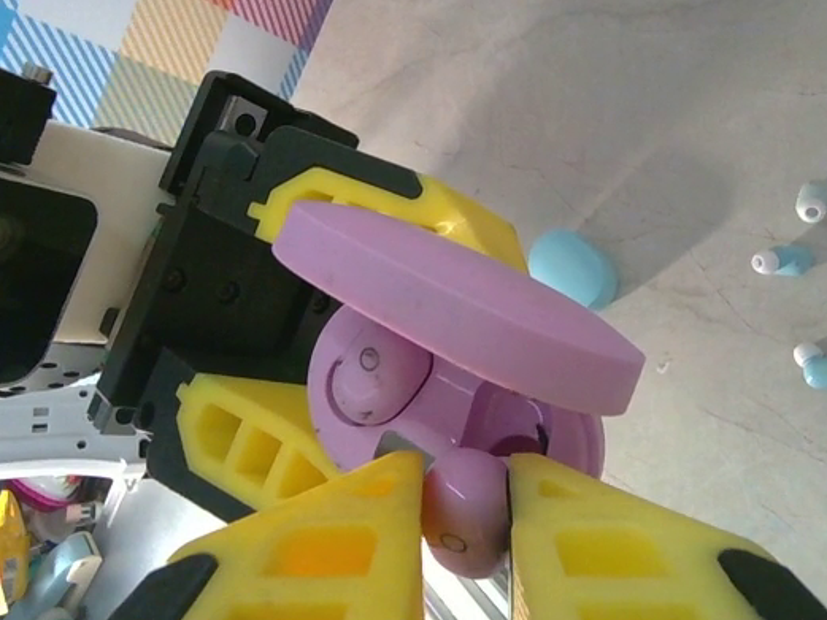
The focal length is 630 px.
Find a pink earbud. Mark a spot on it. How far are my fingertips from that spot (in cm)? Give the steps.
Where the fingertips would meet: pixel (466, 487), depth ~ 9.3 cm
Pink earbud: pixel (465, 500), depth ~ 8.6 cm
Ahead = object depth - fingertip depth = 8.6 - 9.3 = -0.7 cm
Right of the fingertips ~ 0.0 cm
Down from the fingertips ~ -0.1 cm
Straight-line distance = sqrt(ahead**2 + right**2 + down**2) = sqrt((-0.7)**2 + 0.0**2 + (-0.1)**2) = 0.7 cm
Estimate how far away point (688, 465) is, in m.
0.336
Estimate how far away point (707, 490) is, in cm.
32.7
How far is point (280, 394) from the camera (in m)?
0.143
